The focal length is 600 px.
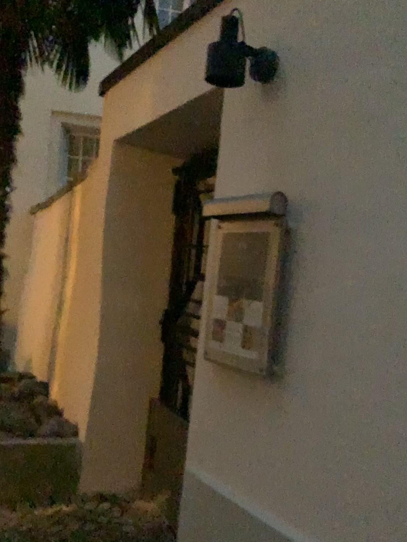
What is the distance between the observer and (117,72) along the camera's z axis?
12.1 ft

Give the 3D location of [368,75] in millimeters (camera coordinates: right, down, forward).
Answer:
(467, -553, 1688)

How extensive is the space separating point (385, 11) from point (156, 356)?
2488mm

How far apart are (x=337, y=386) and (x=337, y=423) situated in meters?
0.10

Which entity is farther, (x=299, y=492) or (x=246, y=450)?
(x=246, y=450)

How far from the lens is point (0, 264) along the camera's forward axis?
456 cm

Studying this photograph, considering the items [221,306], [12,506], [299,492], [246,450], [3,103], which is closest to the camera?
[299,492]

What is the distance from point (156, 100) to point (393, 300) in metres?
1.87

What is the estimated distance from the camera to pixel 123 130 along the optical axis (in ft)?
11.1

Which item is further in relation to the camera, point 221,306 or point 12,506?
point 12,506

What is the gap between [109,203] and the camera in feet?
11.6

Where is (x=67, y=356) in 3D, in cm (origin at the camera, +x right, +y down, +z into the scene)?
(-97, 61, 427)

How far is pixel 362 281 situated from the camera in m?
1.61

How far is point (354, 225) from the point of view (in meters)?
1.66

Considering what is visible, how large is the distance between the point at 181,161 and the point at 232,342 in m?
1.86

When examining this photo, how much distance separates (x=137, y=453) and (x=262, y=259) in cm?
211

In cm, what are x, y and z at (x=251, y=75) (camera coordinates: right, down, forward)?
(16, -65, 202)

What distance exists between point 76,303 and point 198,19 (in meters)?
2.30

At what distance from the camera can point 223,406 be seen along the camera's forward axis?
2103 mm

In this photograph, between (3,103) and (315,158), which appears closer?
(315,158)

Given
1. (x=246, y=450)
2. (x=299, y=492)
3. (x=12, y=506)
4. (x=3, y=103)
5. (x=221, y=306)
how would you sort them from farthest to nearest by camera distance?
(x=3, y=103) → (x=12, y=506) → (x=221, y=306) → (x=246, y=450) → (x=299, y=492)

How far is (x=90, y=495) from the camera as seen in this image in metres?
3.53

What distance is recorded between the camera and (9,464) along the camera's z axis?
3.45 m
